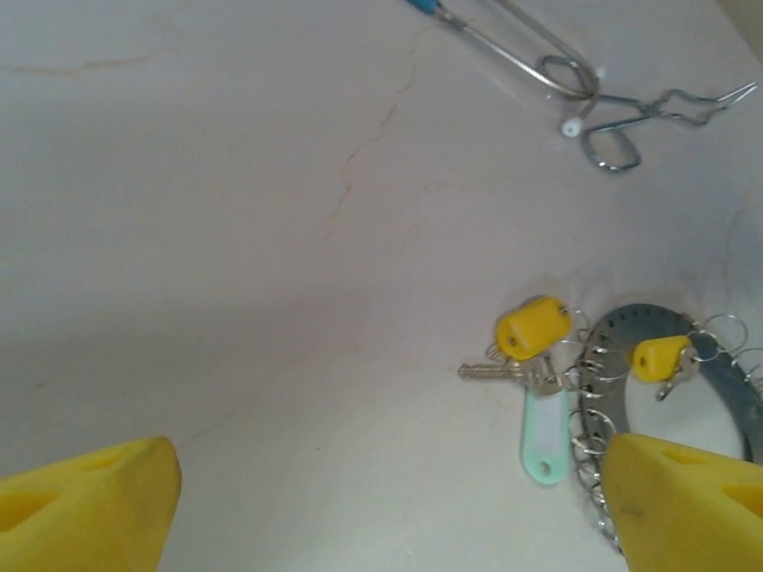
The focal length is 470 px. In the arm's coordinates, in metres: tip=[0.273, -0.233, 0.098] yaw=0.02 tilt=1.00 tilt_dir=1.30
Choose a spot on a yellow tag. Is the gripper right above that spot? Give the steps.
Yellow tag: pixel (528, 330)
Where the gripper would land: (292, 491)
Error right in the image ≈ 0.103 m
Error up in the image ≈ 0.072 m
Image right, in the arm's axes = (cos(yaw), sin(yaw)) = (cos(0.02), sin(0.02)) = (1.000, 0.020)
Image up, in the arm's axes = (-sin(yaw), cos(yaw)) = (-0.020, 1.000)
Move = error right * image right + error up * image up = 0.103 * (1.000, 0.020) + 0.072 * (-0.020, 1.000) = (0.102, 0.074) m
Goal = tip + move = (0.273, -0.233) + (0.102, 0.074) = (0.375, -0.159) m
Length of the move = sqrt(0.102^2 + 0.074^2) = 0.126 m
Lined up (within 0.02 m)? 0.126 >= 0.02, so no
